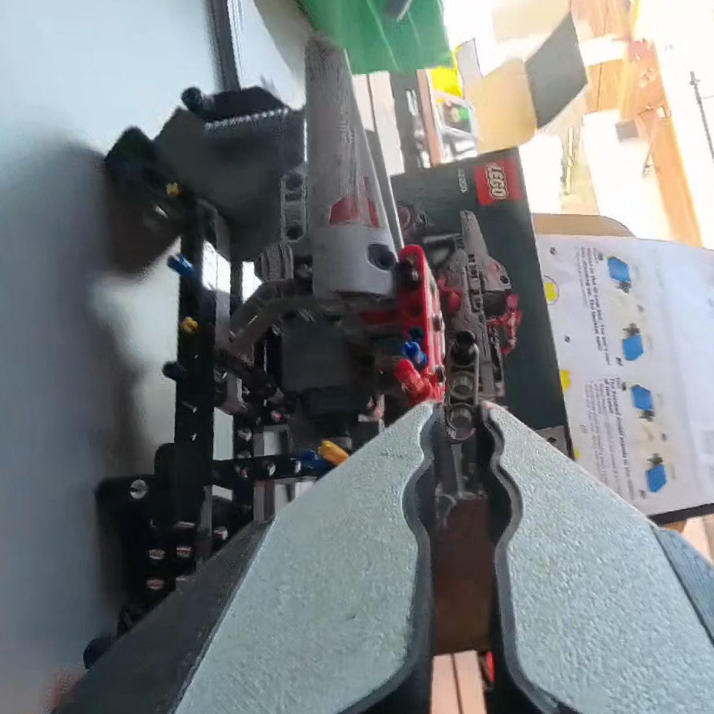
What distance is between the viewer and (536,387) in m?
0.41

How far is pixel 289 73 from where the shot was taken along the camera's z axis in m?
0.45

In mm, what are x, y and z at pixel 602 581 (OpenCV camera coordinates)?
(34, 31, 76)

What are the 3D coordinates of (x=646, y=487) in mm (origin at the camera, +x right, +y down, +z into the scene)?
(285, 128, 549)

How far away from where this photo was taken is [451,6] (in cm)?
530.9

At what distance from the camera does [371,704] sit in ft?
0.21

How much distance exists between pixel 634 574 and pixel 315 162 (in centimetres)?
15.6

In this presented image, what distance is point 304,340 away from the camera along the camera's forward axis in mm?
218

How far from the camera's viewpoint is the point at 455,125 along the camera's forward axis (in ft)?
8.10

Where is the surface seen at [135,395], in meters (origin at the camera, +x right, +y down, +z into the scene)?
(-0.063, 0.015, 0.202)

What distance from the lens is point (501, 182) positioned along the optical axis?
1.485 ft

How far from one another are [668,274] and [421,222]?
0.33 meters

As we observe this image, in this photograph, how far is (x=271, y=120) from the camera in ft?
0.69

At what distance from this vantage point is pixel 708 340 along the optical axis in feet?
2.08
